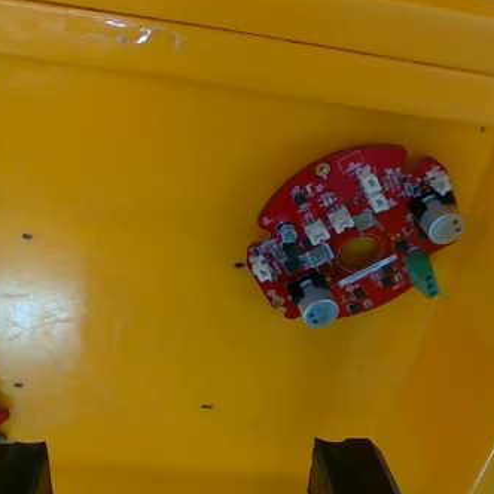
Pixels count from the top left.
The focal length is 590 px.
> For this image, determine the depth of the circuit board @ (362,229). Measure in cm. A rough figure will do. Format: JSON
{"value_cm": 25}
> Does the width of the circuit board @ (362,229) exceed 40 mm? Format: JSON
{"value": true}
